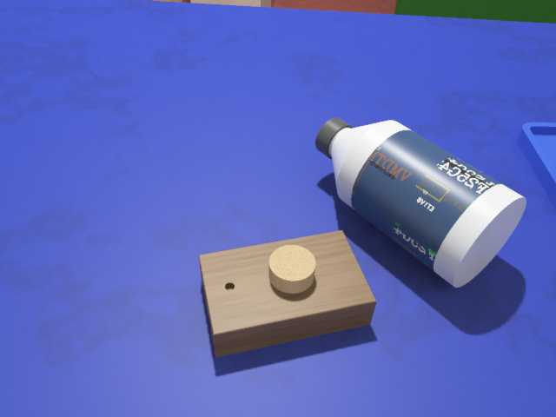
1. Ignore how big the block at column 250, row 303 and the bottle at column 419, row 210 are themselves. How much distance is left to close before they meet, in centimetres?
2.3 centimeters
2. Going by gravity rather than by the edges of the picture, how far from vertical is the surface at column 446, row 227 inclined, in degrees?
33 degrees
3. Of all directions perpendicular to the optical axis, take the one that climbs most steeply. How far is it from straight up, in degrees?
44 degrees
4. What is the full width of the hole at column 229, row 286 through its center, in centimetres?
0.6 centimeters
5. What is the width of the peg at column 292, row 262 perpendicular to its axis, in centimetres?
2.8 centimeters
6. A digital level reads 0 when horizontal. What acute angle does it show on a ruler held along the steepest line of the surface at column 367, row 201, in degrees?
86 degrees
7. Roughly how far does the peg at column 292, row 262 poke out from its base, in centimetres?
1.2 centimeters
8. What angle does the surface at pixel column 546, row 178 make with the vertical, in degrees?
1 degree
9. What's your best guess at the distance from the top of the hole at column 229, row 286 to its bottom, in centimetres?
0.4 centimeters
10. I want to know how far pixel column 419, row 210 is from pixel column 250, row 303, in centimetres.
11.7 centimeters
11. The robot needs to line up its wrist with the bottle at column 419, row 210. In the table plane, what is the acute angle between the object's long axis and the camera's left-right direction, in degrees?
51 degrees
